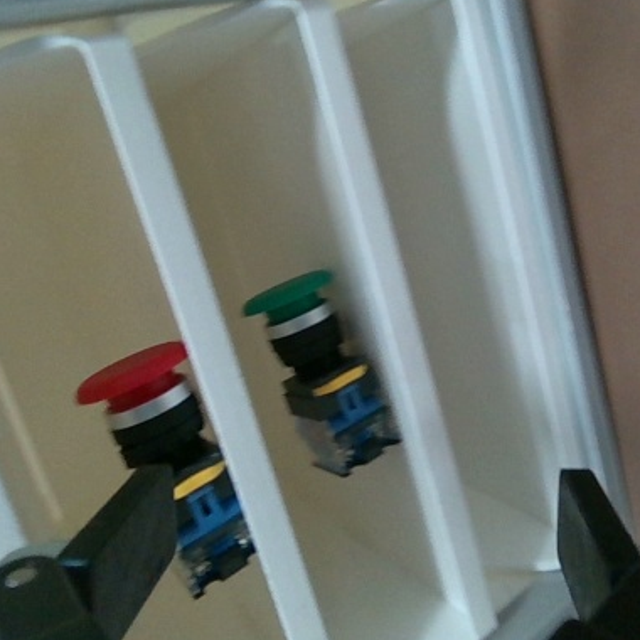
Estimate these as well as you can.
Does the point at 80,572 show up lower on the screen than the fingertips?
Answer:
Yes.
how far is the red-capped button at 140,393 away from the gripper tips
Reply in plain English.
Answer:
Measured from the fingertips, the red-capped button at 140,393 is 9.6 cm away.
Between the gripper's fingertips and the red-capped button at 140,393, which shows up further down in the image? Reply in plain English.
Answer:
In the image, the gripper's fingertips appear further down.
